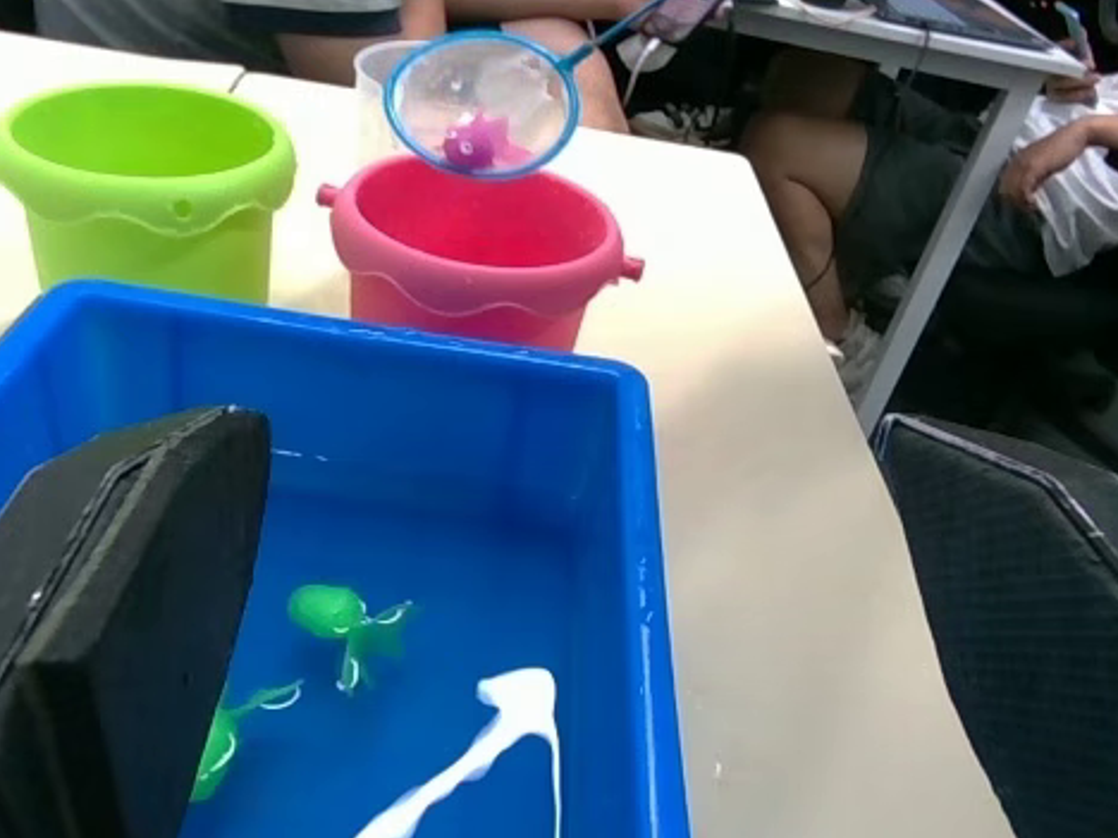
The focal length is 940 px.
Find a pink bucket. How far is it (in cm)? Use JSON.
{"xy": [419, 218], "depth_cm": 39.4}
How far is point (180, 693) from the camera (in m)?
0.07
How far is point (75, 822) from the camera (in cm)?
6.0
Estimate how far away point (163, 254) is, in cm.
34.9
